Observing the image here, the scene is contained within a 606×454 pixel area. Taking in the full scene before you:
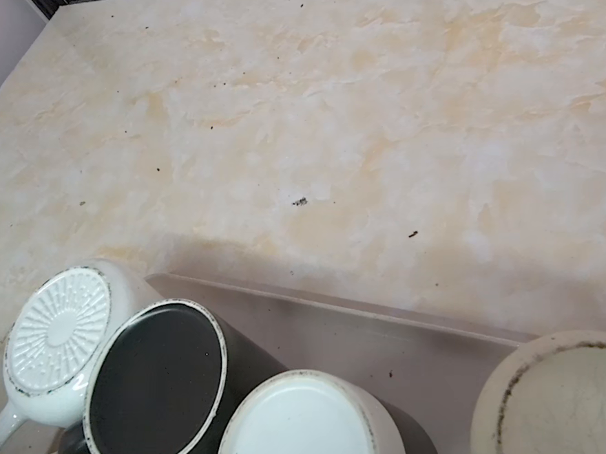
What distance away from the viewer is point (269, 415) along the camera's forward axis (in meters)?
0.19

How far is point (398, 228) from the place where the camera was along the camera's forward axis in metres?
0.33

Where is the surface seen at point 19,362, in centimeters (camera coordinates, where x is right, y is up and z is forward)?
(-16.4, -7.4, 27.4)

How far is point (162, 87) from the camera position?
0.53 m

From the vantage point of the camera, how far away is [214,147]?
44.5 cm

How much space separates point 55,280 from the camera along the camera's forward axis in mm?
296

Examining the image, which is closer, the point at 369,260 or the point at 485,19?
the point at 369,260

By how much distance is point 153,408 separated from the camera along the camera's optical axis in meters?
0.22

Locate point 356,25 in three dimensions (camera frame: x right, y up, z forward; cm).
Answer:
(5.3, 18.5, 45.8)

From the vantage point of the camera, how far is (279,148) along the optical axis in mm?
412

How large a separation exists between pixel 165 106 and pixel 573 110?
38.9 centimetres

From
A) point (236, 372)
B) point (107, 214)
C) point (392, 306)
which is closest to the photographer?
point (236, 372)

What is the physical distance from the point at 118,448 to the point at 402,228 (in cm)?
21.4

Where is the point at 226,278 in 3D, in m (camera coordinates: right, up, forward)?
(-0.059, -0.038, 0.363)

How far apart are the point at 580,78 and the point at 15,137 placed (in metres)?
0.62

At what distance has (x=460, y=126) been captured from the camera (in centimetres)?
35.1

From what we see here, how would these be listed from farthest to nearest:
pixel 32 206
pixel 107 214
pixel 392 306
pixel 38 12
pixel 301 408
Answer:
pixel 38 12, pixel 32 206, pixel 107 214, pixel 392 306, pixel 301 408

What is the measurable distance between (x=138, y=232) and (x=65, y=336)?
0.536 ft

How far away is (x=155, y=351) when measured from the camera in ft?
0.76

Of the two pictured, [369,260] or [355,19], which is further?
[355,19]

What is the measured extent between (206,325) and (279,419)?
6.4cm

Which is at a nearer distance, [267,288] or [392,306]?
[392,306]
